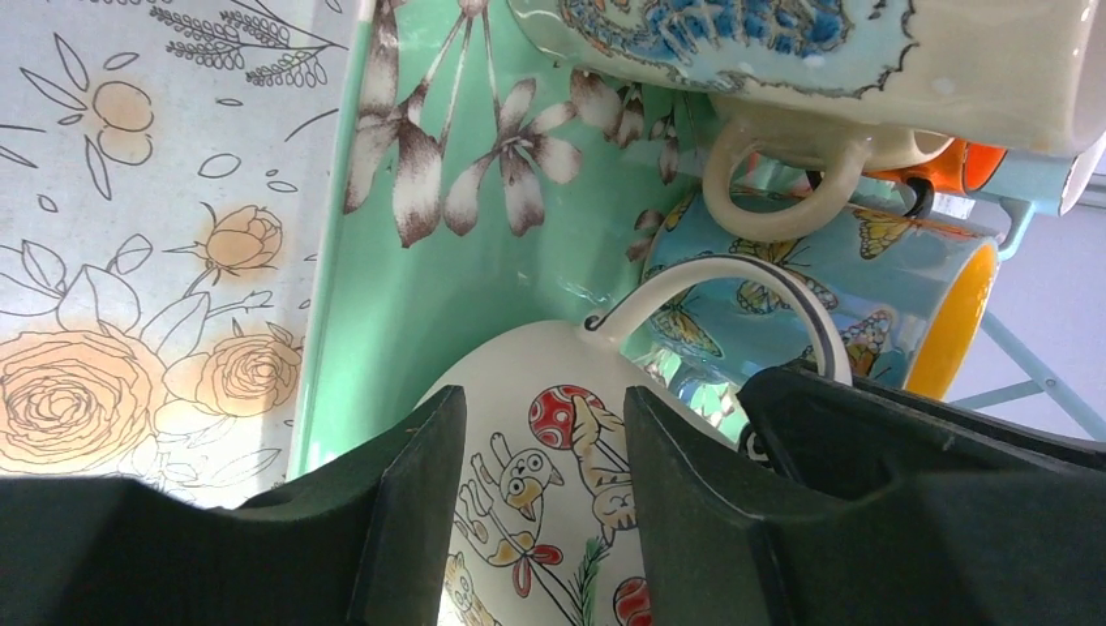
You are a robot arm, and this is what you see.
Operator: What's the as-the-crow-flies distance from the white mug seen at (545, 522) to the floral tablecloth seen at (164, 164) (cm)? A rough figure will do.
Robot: approx 12 centimetres
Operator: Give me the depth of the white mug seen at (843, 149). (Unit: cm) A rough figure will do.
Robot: The white mug seen at (843, 149) sits about 18 centimetres away.
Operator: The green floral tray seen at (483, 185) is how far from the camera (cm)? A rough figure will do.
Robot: Roughly 19 centimetres from the viewpoint.
